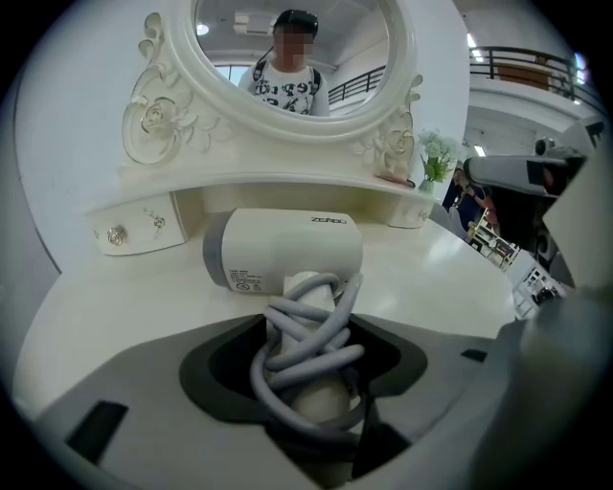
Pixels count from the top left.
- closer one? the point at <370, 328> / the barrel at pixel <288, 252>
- the point at <370, 328>
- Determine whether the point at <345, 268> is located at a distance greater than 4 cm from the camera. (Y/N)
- Y
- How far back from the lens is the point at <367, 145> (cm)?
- 28.1 cm
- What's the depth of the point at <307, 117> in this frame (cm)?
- 20.7 cm
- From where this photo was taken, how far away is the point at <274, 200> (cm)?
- 26.7 cm
